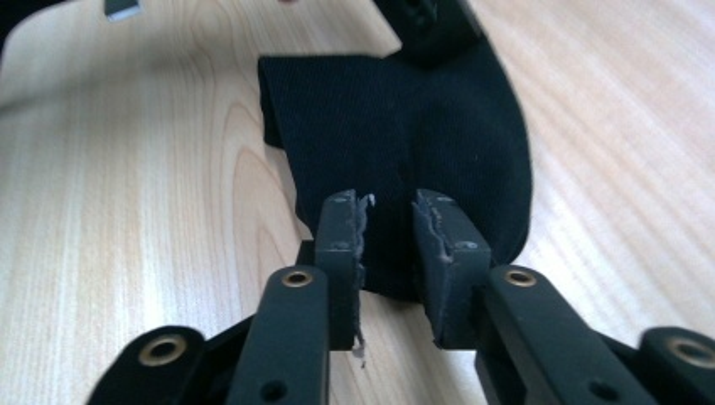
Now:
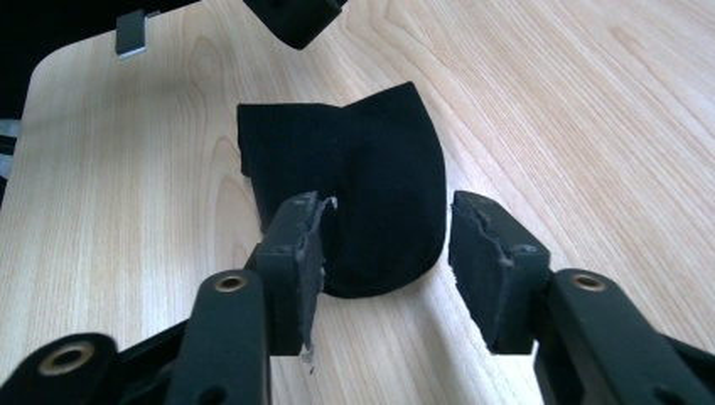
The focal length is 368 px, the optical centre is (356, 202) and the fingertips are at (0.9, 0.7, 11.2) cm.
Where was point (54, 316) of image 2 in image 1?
[34, 322]
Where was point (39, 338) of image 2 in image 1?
[15, 349]
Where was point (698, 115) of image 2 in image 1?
out of view
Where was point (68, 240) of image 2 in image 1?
[50, 229]
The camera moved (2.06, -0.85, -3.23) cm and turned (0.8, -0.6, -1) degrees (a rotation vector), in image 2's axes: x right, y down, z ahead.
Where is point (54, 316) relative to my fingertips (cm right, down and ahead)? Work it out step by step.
In image 1: (34, 322)
Lens distortion: small
With the camera's turn undone = (34, 322) rotated by (-0.8, 0.6, 1) degrees = (37, 321)
Parallax in x = 37 - 54 = -17 px
Pixels from centre = 37 - 356 = -319 px
Depth = (focal length · move right - pixels from centre · move ahead) / parallax = (368 · 2.06 - (-319) · (-3.23)) / (-17) = (758.08 - 1030.37) / (-17) = -272.29 / (-17) = 16.0 cm
Right of the camera ≈ -13.3 cm
Down from the camera ≈ 5.0 cm
From the fingertips = (right, down, depth) - fingertips = (-13.3, 5.0, 16.0) - (0.9, 0.7, 11.2) = (-14.2, 4.3, 4.8) cm
Would the fingertips close on that exact spot? no
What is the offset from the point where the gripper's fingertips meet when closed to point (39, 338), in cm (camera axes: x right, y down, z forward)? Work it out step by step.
In image 1: (15, 349)
Lens distortion: small
With the camera's turn undone = (15, 349) rotated by (-0.8, 0.6, 1) degrees = (18, 348)
Parallax in x = 18 - 39 = -21 px
Pixels from centre = 18 - 356 = -338 px
Depth = (focal length · move right - pixels from centre · move ahead) / parallax = (368 · 2.06 - (-338) · (-3.23)) / (-21) = (758.08 - 1091.74) / (-21) = -333.66 / (-21) = 15.9 cm
Right of the camera ≈ -13.9 cm
Down from the camera ≈ 5.9 cm
From the fingertips = (right, down, depth) - fingertips = (-13.9, 5.9, 15.9) - (0.9, 0.7, 11.2) = (-14.8, 5.2, 4.7) cm
Would the fingertips close on that exact spot? no
